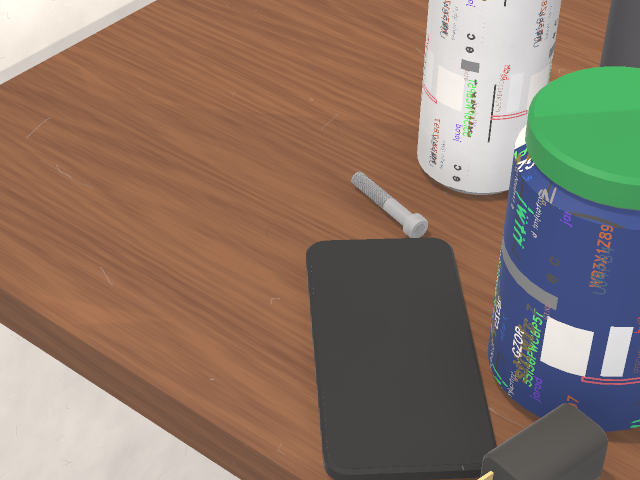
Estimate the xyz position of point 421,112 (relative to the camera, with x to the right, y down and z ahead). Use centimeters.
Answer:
(5.4, -6.7, 70.2)

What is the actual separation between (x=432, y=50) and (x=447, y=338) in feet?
0.50

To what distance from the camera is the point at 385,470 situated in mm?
549

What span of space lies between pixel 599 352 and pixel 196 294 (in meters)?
0.20

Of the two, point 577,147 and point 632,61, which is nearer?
point 577,147

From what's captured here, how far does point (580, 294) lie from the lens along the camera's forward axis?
525 millimetres

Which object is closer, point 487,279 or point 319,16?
point 487,279

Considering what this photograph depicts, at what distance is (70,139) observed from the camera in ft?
2.43

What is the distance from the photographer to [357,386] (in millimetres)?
584

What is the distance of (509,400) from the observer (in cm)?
59.1

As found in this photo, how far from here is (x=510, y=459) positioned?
0.52 metres

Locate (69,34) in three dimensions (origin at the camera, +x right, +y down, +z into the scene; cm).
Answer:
(-16.2, -13.3, 85.9)

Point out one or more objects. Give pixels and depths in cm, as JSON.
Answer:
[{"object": "phone", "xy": [395, 362], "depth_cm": 59.6}]

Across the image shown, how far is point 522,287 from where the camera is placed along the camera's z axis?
54.7 centimetres

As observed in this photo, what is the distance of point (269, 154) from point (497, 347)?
0.21 meters

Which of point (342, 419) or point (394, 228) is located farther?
point (394, 228)

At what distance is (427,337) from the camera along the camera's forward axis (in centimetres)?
60.9

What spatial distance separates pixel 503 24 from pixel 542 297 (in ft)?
0.52
